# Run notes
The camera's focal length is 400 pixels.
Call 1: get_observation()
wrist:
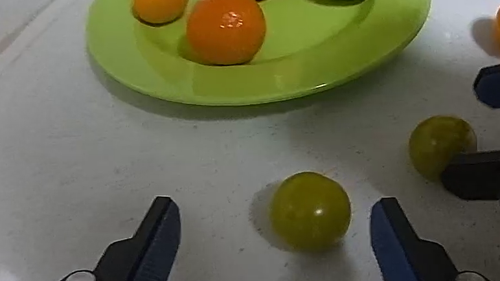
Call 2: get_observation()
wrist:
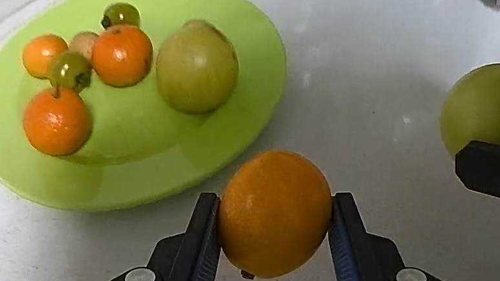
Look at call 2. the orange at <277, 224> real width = 31 millimetres
